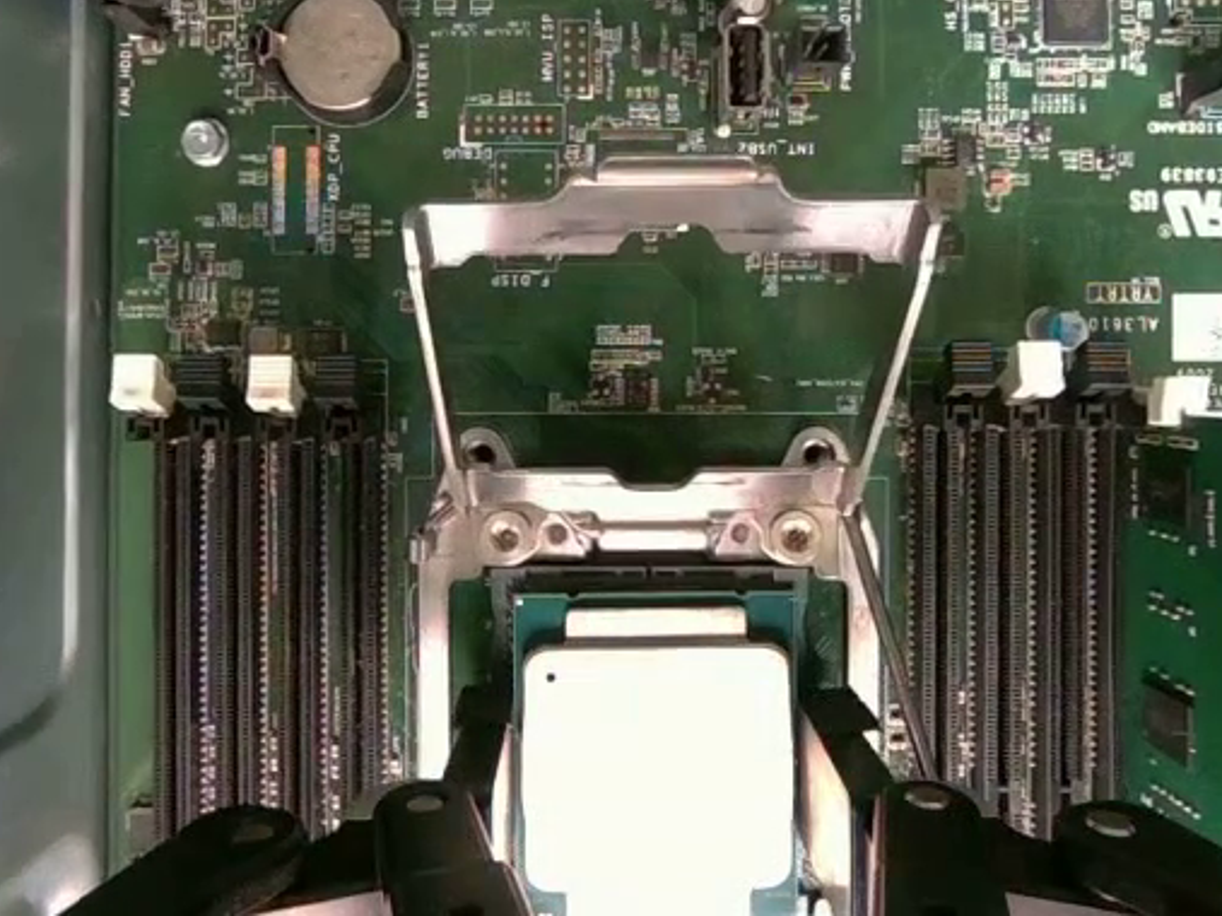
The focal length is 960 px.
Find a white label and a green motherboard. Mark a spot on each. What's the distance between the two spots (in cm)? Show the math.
White label: pixel (1213, 324), depth ≈ 15.9 cm
Green motherboard: pixel (1011, 71), depth ≈ 16.0 cm
Offset across the image ≈ 5.4 cm
Depth offset = 16.0 - 15.9 = 0.1 cm
Straight-line distance = √(offset across the image² + depth offset²) = √(5.4² + 0.1²) = 5.4 cm
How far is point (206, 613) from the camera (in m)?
0.156
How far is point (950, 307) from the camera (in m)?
0.159
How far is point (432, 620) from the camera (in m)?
0.157
